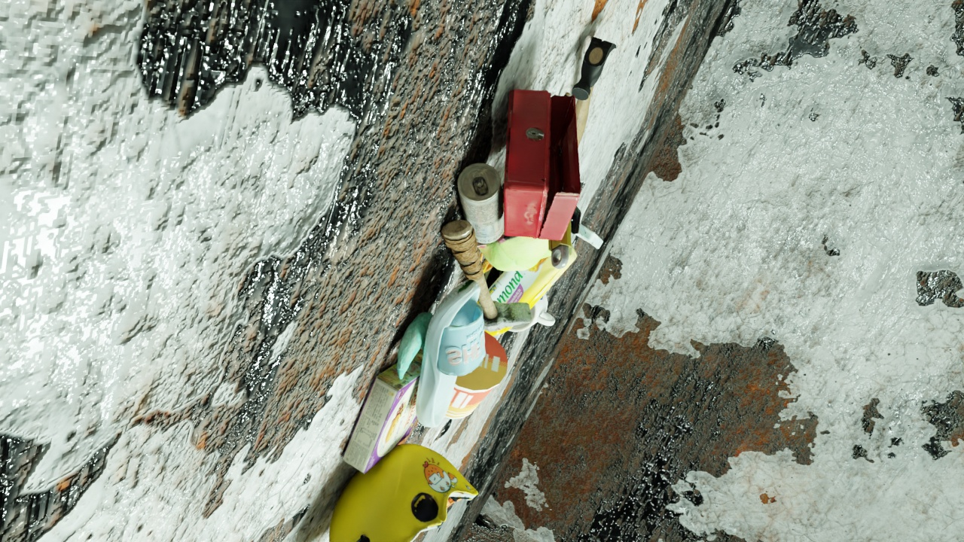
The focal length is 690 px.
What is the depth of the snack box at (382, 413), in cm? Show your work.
Edge pixels: (416, 356), (363, 472)
True size across the line of sight ≈ 18.5 cm
Apparent size = √((416 − 363)² + (472 − 356)²) = 128 px
Distance = focal length × true size / apparent size = 690 × 18.5 / 128 = 99.7 cm
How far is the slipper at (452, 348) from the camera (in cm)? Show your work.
Edge pixels: (463, 287), (444, 421)
True size across the line of sight ≈ 19.0 cm
Apparent size = √((463 − 444)² + (421 − 287)²) = 135 px
Distance = focal length × true size / apparent size = 690 × 19.0 / 135 = 97.1 cm
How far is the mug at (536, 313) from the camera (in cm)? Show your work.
Edge pixels: (509, 331), (547, 295)
True size across the line of sight ≈ 10.5 cm
Apparent size = √((547 − 509)² + (331 − 295)²) = 52 px
Distance = focal length × true size / apparent size = 690 × 10.5 / 52 = 139.3 cm
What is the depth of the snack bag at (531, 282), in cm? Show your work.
Edge pixels: (570, 241), (486, 331)
True size across the line of sight ≈ 22.0 cm
Apparent size = √((570 − 486)² + (331 − 241)²) = 123 px
Distance = focal length × true size / apparent size = 690 × 22.0 / 123 = 123.4 cm
